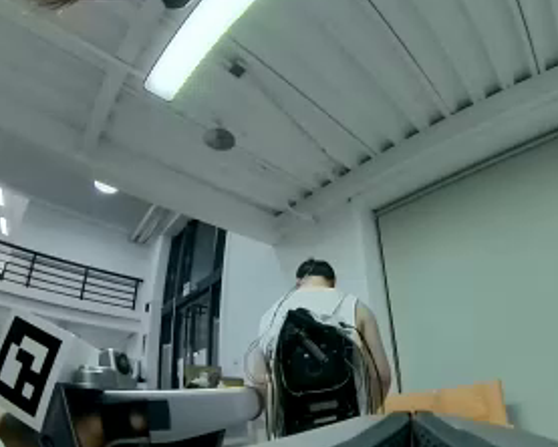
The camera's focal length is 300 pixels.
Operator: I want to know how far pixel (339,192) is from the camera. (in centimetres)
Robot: Roughly 280.6 cm.
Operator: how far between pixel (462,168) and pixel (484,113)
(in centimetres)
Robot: Roughly 47.4 cm.
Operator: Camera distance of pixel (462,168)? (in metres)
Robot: Roughly 2.105 m.
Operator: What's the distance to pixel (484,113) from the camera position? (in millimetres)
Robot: Roughly 1823 mm.
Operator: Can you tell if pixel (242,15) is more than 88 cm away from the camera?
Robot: Yes.
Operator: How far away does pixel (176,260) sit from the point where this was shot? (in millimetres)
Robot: Roughly 7131 mm.
